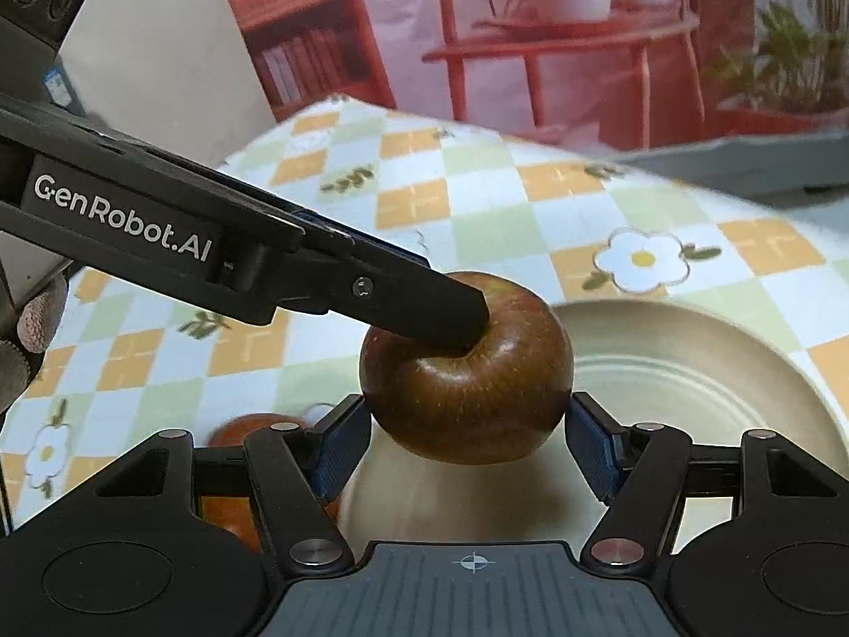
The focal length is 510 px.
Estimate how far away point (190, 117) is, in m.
1.08
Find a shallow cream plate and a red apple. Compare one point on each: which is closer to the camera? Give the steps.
Shallow cream plate: pixel (668, 364), depth ≈ 21.5 cm
Red apple: pixel (489, 403), depth ≈ 12.1 cm
Depths: 12.1 < 21.5
Closer: red apple
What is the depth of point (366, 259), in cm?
11.3
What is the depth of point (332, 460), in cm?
10.4
